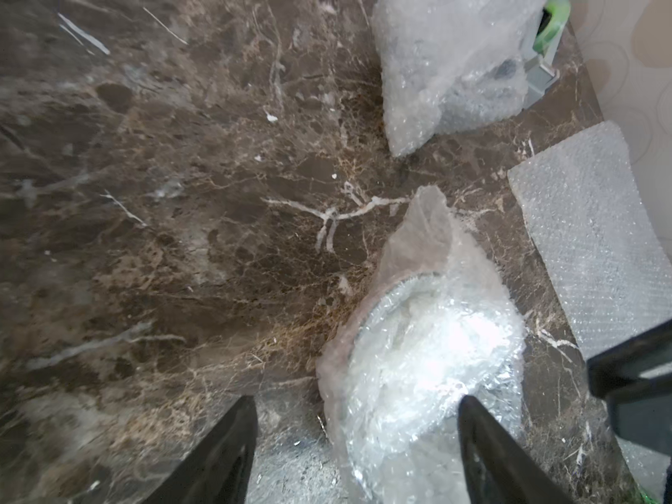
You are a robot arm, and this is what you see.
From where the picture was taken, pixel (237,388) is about 16.6 cm away.
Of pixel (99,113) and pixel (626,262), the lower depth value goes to pixel (99,113).
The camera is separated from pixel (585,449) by 27.4 cm.
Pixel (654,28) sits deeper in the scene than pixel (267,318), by 21.9 cm.
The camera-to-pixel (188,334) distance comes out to 16.1 cm.
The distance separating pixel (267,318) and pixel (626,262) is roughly 49.0 cm.
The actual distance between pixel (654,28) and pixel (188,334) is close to 71.6 cm.
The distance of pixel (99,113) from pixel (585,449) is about 48.1 cm.
